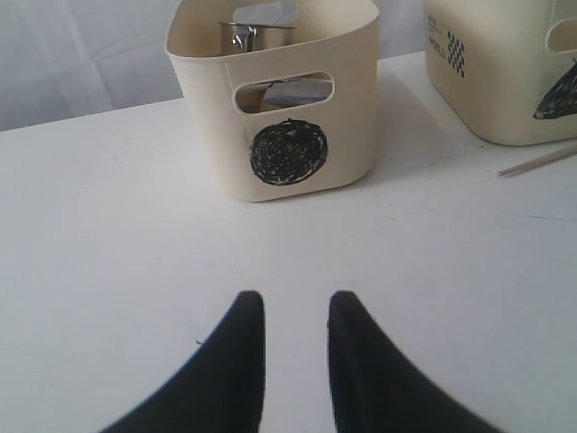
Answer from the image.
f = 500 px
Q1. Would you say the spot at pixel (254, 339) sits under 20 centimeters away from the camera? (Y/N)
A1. Y

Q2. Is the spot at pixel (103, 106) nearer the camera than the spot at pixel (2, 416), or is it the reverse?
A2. The spot at pixel (2, 416) sits closer.

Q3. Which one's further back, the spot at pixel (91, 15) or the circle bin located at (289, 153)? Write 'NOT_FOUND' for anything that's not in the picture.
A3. Farther: the spot at pixel (91, 15)

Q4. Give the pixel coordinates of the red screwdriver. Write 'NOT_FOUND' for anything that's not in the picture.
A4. NOT_FOUND

